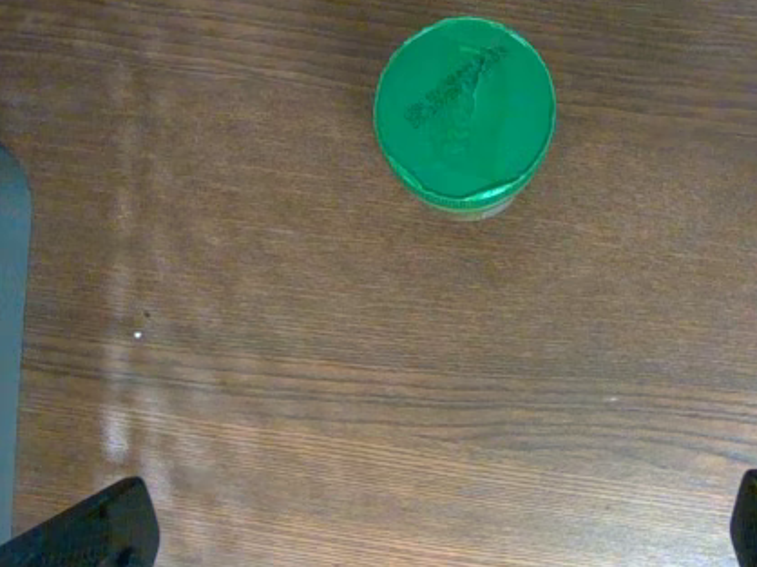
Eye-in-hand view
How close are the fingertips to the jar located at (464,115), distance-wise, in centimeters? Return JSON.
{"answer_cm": 15.2}
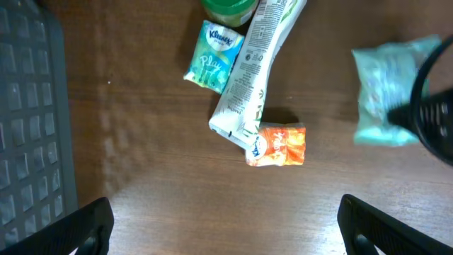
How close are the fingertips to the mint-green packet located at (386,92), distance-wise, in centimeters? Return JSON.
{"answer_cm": 24.9}
